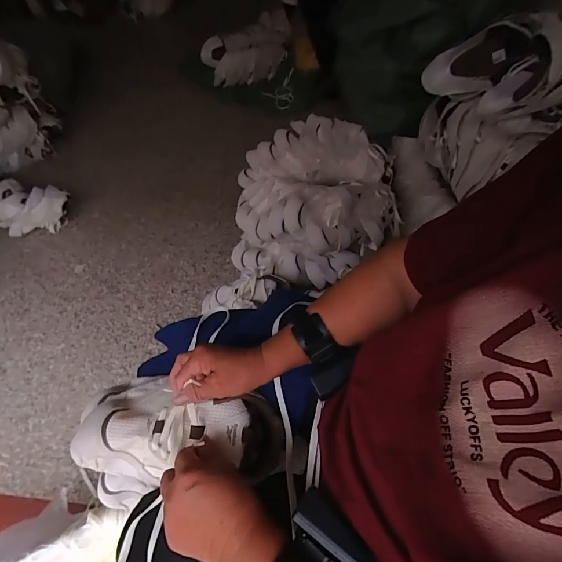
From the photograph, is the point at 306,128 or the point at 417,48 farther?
the point at 417,48

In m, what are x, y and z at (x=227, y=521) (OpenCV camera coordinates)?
(-0.046, 0.210, 0.301)

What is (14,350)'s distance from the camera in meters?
0.967

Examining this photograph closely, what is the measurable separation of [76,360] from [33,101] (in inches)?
47.25

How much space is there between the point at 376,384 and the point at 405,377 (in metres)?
0.034

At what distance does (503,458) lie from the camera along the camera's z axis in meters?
0.198

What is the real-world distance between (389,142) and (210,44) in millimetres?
1152

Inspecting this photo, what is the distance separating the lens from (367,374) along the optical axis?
324 mm

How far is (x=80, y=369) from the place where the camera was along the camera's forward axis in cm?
92.5

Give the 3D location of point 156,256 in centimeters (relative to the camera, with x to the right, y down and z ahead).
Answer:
(-40.4, -7.8, 111.9)

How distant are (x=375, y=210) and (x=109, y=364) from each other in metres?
0.805

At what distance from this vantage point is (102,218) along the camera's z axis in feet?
4.237

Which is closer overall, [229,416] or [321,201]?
[229,416]

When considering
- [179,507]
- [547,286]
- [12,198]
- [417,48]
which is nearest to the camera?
[547,286]

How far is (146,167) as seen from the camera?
5.553 feet

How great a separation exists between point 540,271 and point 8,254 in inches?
57.32

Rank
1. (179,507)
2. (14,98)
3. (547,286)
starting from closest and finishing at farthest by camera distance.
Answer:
(547,286) → (179,507) → (14,98)

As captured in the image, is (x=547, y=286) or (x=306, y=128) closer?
(x=547, y=286)

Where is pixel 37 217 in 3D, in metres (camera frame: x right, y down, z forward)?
(-0.814, -0.212, 1.150)

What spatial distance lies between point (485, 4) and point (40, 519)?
1.709 meters

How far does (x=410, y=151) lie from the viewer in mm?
987

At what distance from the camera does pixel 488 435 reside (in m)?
0.210

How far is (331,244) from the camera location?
0.853 m
